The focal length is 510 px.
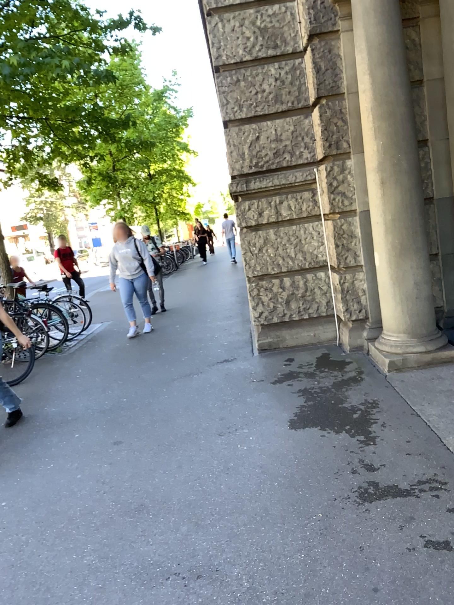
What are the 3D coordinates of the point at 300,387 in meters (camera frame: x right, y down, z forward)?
(0.58, 0.69, 4.04)

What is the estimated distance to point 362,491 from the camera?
247cm

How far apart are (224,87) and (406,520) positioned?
13.2 feet

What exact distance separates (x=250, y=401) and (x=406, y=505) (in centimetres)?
173

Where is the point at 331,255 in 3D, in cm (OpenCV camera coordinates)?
(98, -43, 478)

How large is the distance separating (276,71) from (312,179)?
105cm

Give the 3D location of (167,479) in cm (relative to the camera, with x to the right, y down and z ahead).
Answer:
(-34, 103, 290)

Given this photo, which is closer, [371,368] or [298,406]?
[298,406]

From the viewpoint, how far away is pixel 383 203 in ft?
13.1

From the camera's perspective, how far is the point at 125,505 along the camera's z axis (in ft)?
8.85

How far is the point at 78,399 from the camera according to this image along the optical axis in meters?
4.56

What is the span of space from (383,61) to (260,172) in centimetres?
153

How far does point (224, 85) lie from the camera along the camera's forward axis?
4781 millimetres

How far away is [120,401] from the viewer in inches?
171

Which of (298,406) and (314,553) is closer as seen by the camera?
(314,553)

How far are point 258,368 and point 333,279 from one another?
112 cm

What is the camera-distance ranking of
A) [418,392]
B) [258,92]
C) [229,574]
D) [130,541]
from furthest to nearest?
[258,92], [418,392], [130,541], [229,574]

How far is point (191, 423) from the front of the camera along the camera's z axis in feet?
12.1

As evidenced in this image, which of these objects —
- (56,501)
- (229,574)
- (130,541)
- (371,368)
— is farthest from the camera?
(371,368)

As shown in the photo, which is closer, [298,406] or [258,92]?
[298,406]

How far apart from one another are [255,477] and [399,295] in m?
2.07

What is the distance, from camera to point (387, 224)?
400 cm

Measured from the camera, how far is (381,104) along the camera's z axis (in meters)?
3.81
